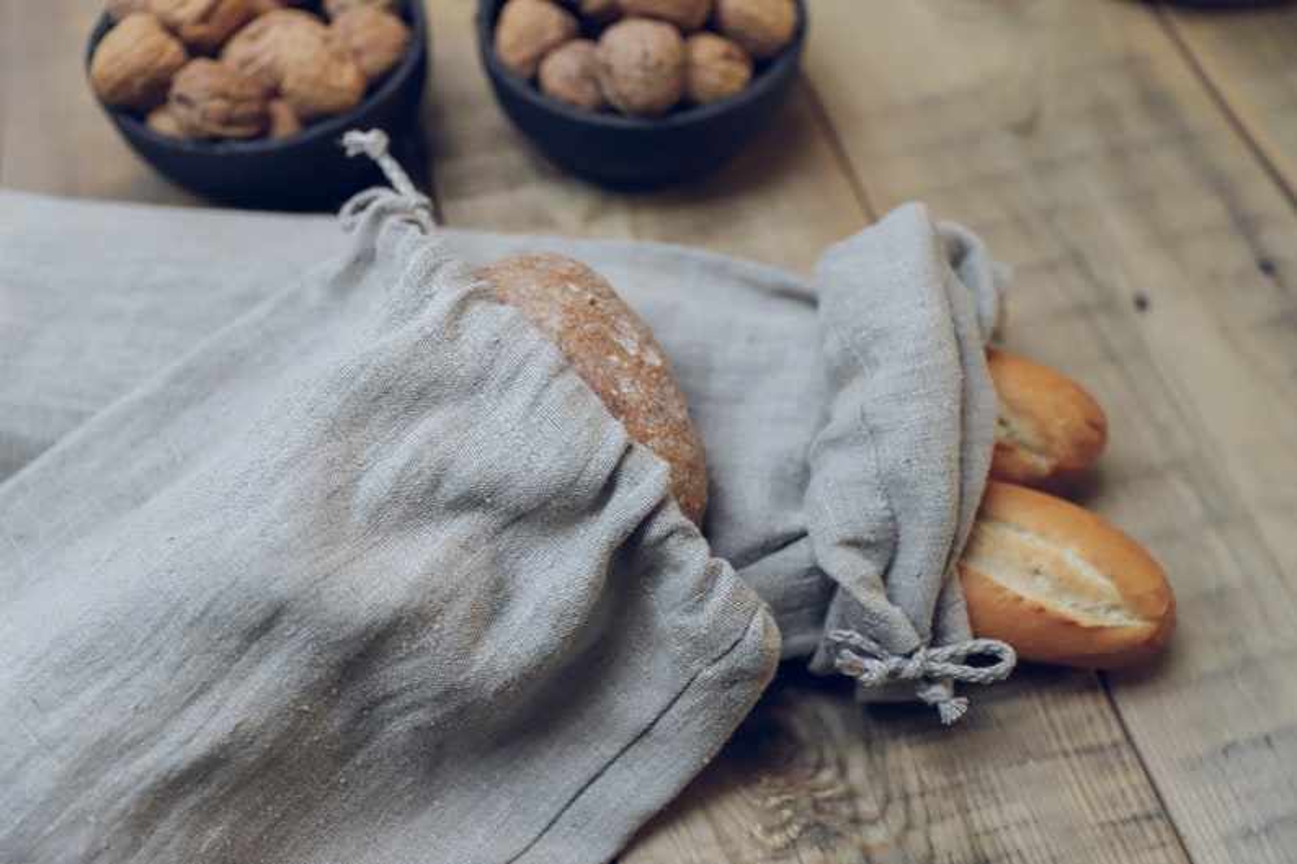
Length of the drawstring cord knot @ (922, 667) (longest side)?
1: 0.064m
2: 0.031m
-> 1
How far away from the viewer does the crusty bread roll @ (610, 360) sit?
1: 0.420m
2: 0.660m
-> 2
Distance of the crusty bread roll @ (610, 360) relative to the drawstring cord knot @ (922, 667)?
1: 0.301m
2: 0.155m
-> 2
Could you estimate how far the drawstring cord knot @ (922, 667) is from the camera?
1: 0.662m
2: 1.092m
-> 1
